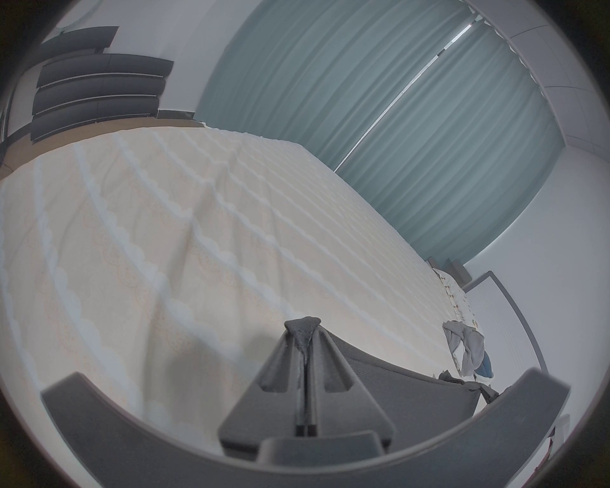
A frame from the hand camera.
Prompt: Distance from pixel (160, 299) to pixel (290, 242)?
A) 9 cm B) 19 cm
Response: B)

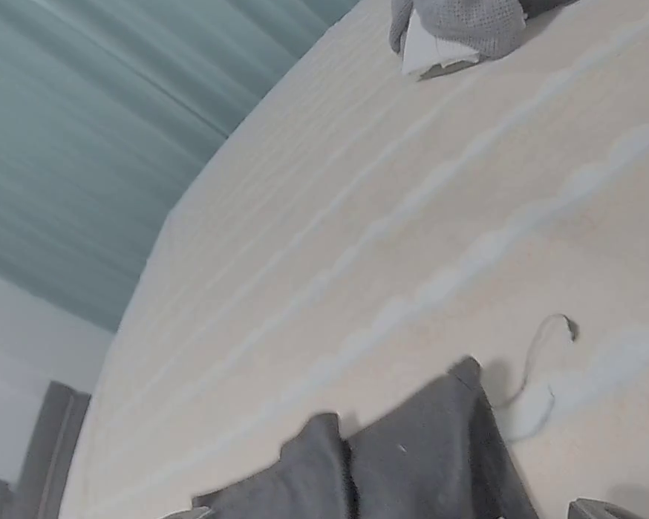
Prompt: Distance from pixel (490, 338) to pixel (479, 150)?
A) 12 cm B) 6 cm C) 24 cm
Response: A)

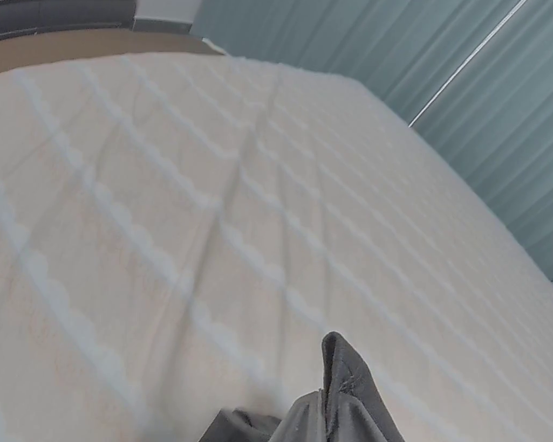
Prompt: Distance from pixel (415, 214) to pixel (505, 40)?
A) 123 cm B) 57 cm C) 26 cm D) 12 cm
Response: A)

